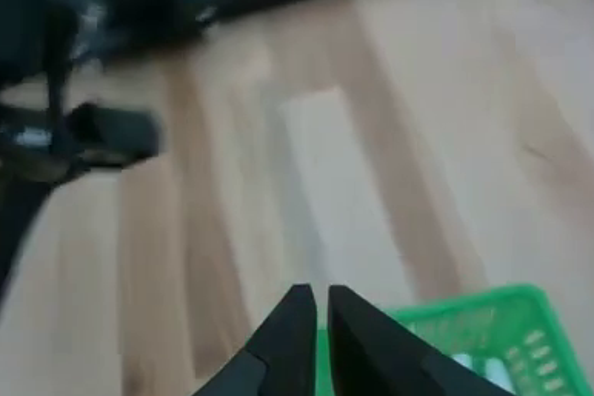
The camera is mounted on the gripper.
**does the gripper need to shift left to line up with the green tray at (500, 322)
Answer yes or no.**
No

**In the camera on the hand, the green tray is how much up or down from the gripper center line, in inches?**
2.9 in down

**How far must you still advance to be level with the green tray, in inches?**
~4.2 in

